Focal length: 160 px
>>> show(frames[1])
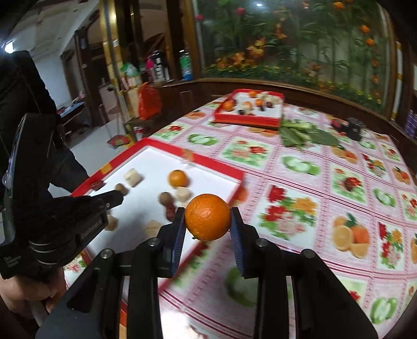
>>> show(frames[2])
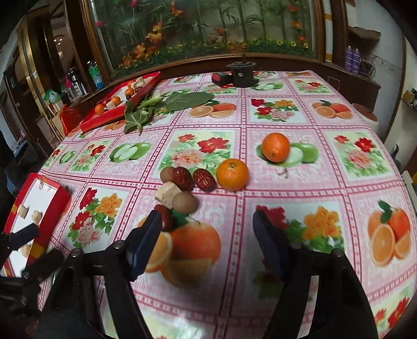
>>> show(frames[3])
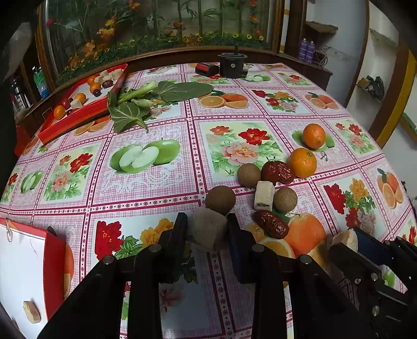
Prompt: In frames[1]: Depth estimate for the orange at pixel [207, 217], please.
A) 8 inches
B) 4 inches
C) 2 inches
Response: B

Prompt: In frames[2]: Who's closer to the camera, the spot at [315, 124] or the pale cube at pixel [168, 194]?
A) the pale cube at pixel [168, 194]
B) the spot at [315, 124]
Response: A

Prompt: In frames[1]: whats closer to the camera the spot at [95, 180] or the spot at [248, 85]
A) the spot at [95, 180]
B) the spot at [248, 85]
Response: A

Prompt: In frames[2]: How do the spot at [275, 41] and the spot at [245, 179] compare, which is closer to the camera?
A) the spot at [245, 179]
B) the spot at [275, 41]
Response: A

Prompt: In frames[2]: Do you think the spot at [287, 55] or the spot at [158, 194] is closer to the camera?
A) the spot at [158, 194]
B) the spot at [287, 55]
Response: A

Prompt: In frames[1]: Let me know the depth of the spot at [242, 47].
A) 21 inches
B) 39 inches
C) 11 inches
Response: B

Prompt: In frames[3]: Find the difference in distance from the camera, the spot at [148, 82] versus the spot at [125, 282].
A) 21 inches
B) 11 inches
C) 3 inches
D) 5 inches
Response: B

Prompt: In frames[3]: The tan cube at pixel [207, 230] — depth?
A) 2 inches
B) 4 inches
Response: B

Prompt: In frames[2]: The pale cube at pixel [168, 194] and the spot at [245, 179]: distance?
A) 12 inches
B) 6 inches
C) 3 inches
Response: C

